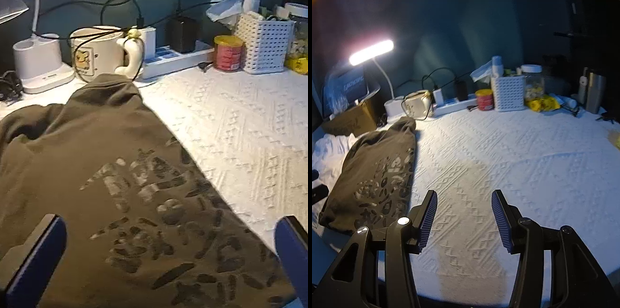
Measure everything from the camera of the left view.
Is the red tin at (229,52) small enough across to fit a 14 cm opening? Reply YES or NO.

YES

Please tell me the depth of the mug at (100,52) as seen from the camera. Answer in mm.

roughly 450 mm

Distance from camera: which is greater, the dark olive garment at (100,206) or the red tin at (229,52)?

the red tin

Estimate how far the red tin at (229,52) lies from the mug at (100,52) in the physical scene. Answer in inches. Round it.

roughly 9 in

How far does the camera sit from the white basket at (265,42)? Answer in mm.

roughly 501 mm

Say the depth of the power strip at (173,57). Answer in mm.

roughly 518 mm

